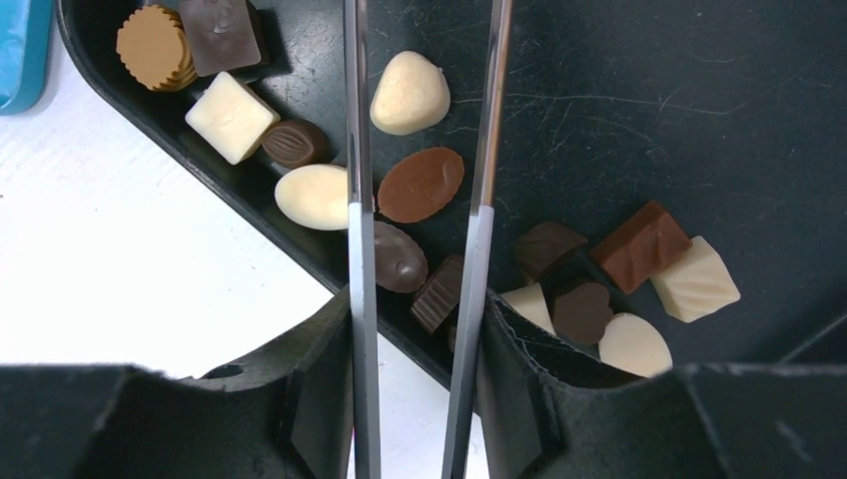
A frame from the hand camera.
Query: Someone meant to say 'the left one' of the teal lid and the white square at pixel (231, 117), as the camera sees them, but said 'the right one' by mistake. Which did they intend, the teal lid or the white square?
Result: the teal lid
Query: With y measured upward from the image's bottom edge, is the y of the white square greater than the y of the teal lid?
Result: no
Query: After a quarter turn counterclockwise, is the white square below or above the teal lid?
Result: above
Query: Reading the image from its top edge downward, does the teal lid come after the white square?
Result: no
